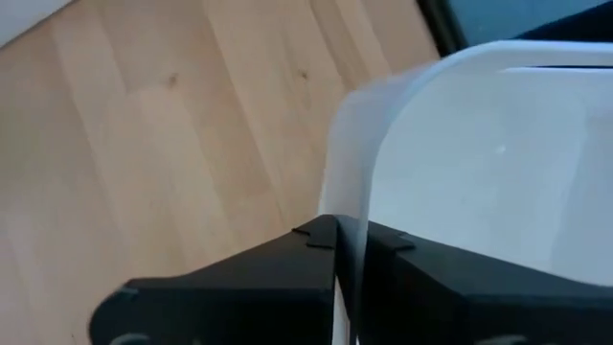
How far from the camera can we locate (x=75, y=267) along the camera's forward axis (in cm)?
27.5

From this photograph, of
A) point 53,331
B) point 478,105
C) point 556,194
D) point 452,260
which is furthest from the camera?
point 53,331

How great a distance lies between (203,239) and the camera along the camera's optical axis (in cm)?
27.8

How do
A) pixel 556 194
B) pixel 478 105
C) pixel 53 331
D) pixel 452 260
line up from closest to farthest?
pixel 452 260, pixel 478 105, pixel 556 194, pixel 53 331

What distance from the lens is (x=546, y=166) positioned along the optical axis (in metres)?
0.16

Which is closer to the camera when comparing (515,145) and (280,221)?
(515,145)

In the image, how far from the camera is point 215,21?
0.29m

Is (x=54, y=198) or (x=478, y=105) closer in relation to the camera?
(x=478, y=105)

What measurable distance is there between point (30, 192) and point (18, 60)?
0.13 m

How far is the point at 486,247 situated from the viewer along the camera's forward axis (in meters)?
0.17

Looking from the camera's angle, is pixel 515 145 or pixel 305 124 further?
pixel 305 124

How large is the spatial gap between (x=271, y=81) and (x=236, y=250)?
0.16 m

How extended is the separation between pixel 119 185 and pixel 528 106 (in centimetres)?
31.2

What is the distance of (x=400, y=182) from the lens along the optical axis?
150 mm

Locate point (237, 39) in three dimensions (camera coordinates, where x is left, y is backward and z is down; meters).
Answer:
(0.068, -0.291, -0.128)

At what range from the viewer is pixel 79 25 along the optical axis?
295 mm

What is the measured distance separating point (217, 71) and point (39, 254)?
9.07 inches

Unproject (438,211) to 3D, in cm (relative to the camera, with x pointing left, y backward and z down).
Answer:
(-6.6, -15.8, 1.8)

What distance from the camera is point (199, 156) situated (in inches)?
11.16

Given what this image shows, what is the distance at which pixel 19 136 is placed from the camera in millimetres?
285

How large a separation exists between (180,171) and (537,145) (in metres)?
0.27

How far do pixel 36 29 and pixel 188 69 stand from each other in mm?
153

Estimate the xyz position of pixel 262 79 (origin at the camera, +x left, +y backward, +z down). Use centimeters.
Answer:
(4.3, -28.8, -9.0)
